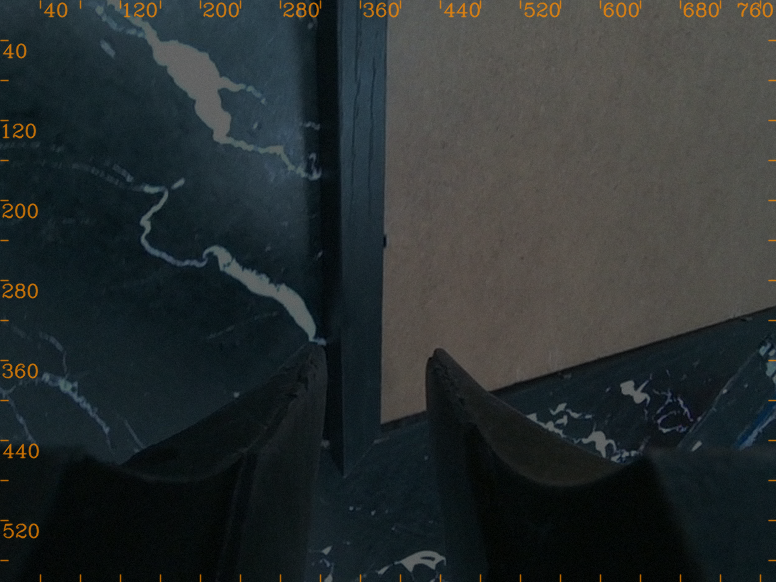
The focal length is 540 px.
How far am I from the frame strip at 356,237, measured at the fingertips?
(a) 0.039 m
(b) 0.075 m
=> (a)
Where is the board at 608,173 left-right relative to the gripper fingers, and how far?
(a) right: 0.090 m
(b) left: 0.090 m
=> (a)
